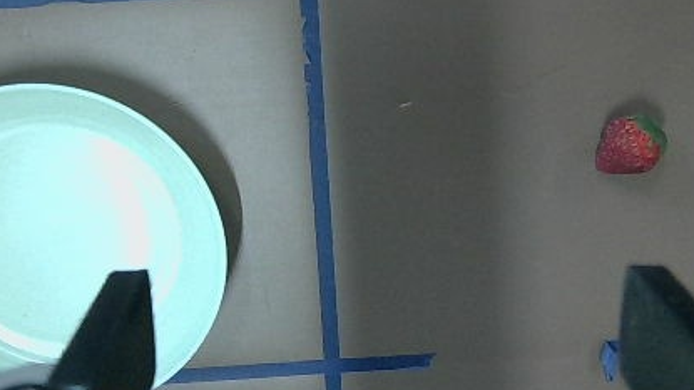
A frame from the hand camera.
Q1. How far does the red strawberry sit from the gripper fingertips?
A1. 29.8 centimetres

